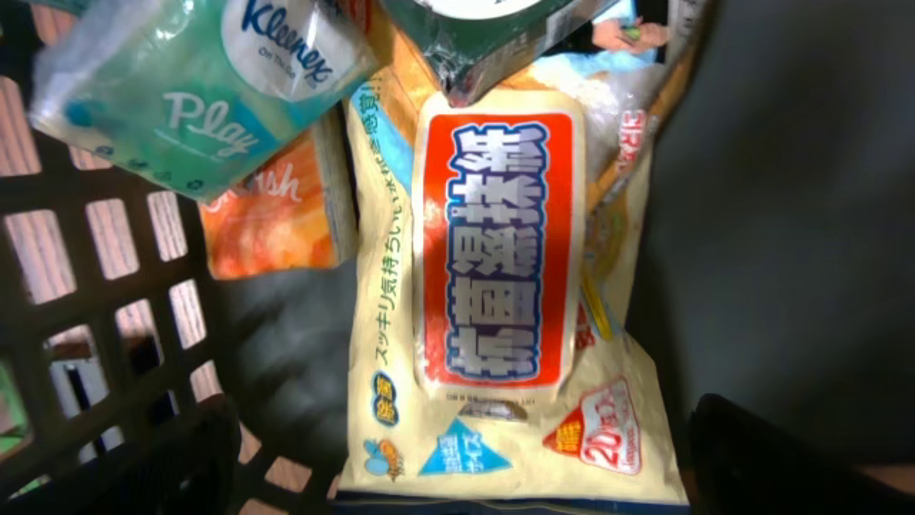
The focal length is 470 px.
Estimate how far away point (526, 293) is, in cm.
13.2
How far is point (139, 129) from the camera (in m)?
0.116
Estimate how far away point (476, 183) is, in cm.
12.9
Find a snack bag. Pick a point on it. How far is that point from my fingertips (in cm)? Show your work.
Where the fingertips would meet: pixel (456, 422), depth ~ 9.5 cm
Snack bag: pixel (280, 221), depth ~ 16.1 cm
Ahead = object depth - fingertip depth = 16.1 - 9.5 = 6.6 cm
Right of the fingertips ~ -6.2 cm
Down from the fingertips ~ -4.7 cm
Total distance = sqrt(ahead**2 + right**2 + down**2) = sqrt(6.6**2 + (-6.2)**2 + (-4.7)**2) = 10.2 cm
